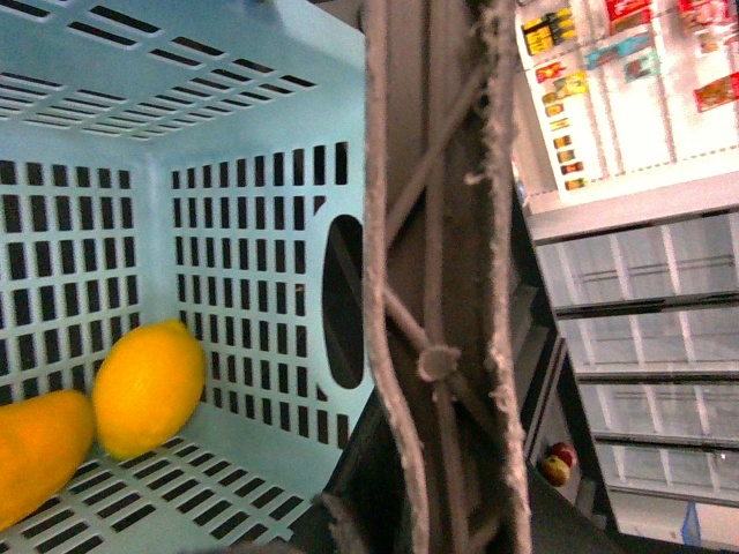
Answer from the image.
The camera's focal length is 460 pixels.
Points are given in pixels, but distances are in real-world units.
est. distance the spot at (42, 242) to the spot at (253, 106):
16 centimeters
the spot at (28, 151)/the spot at (158, 157) closer to camera:
the spot at (28, 151)
camera depth of the spot at (19, 328):
26 centimeters
the spot at (88, 207) range from camera:
29 centimeters
camera depth of the spot at (253, 106):
22 centimeters
the spot at (42, 242) depth (from camera):
27 centimeters
the spot at (17, 244) z distance from camera:
26 centimeters
